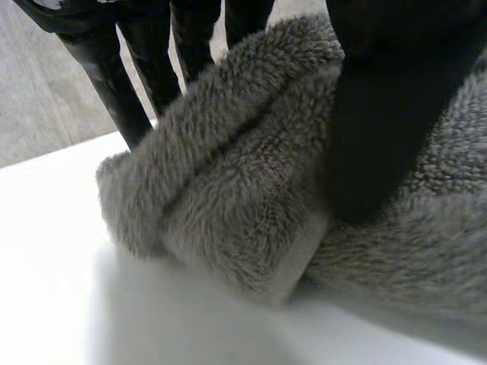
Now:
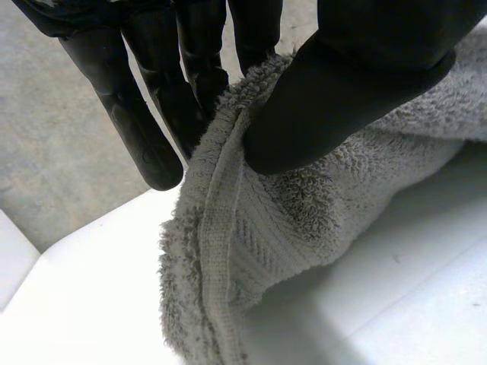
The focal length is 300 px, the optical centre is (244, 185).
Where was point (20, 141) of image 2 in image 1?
out of view
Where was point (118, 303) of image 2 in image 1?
out of view
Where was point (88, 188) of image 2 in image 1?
out of view
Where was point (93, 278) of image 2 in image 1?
out of view
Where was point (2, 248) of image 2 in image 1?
out of view
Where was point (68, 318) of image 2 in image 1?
out of view
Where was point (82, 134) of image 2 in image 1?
out of view
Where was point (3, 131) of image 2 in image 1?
out of view
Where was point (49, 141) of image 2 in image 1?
out of view
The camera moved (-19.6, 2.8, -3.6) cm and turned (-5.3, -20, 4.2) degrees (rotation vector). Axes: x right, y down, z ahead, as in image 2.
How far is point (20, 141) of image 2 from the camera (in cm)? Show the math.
Same point in image 1: out of view, so can't triangulate
Estimated depth ≈ 55.1 cm
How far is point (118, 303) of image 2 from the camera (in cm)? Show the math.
Same point in image 1: out of view, so can't triangulate
Estimated depth ≈ 31.9 cm
